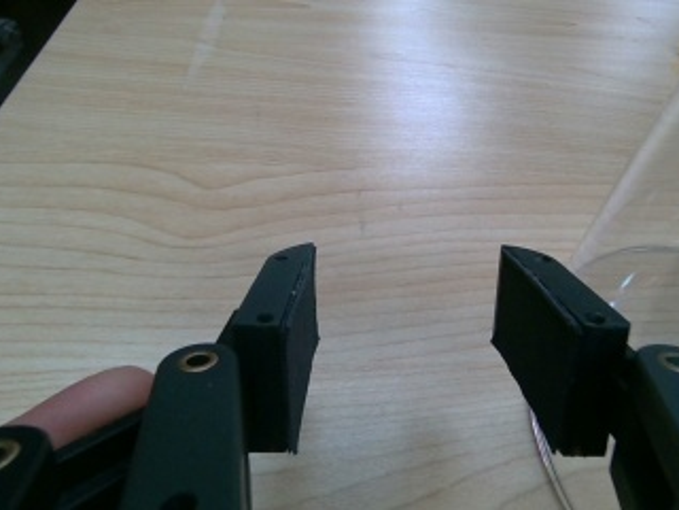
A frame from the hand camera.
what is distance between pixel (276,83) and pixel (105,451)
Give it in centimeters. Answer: It comes to 19.8 cm.
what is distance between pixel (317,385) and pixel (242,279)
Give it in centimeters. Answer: It comes to 4.5 cm.
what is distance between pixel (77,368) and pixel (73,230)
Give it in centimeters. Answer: It comes to 5.4 cm.
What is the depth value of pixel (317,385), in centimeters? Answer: The depth is 13.6 cm.
